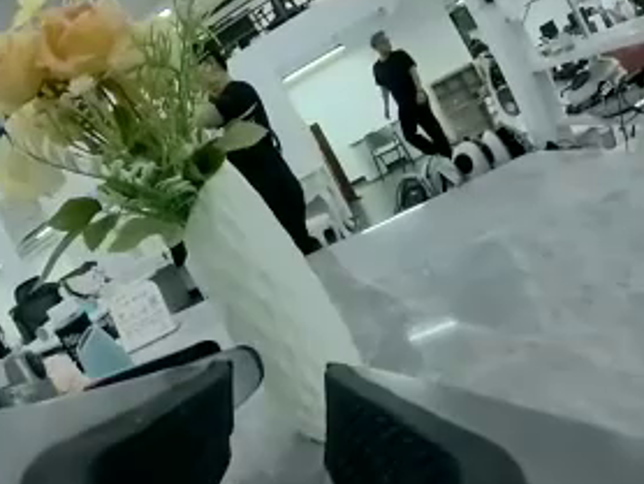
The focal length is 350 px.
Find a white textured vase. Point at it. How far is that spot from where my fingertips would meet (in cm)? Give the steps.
Where the fingertips would meet: at (251, 360), depth ≈ 10.7 cm
White textured vase: at (246, 265), depth ≈ 20.3 cm
Forward = object depth − fingertip depth = 20.3 − 10.7 = 9.6 cm
Right of the fingertips ≈ -0.9 cm
Down from the fingertips ≈ -1.2 cm
Total distance = √(forward² + right² + down²) = √(9.6² + (-0.9)² + (-1.2)²) = 9.7 cm
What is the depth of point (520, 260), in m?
0.300
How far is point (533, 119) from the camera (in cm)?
221.8
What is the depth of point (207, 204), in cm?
20.4
